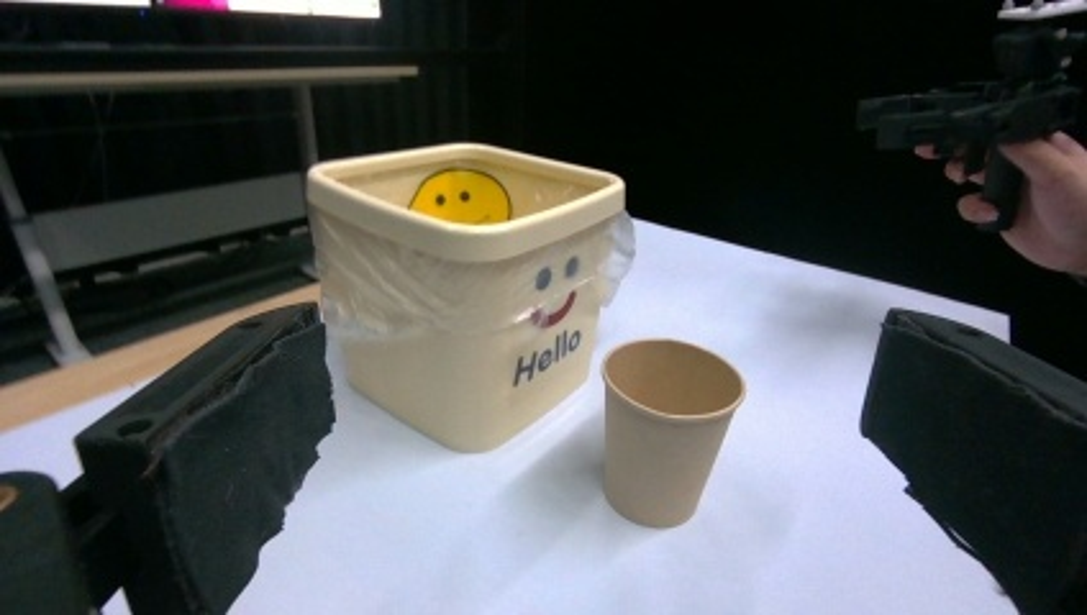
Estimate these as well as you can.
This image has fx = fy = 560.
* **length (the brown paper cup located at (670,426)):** 10.1 centimeters.
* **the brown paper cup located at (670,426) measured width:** 5.9 centimeters.
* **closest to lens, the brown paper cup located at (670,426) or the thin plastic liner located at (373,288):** The brown paper cup.
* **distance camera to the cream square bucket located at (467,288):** 28.4 centimeters.
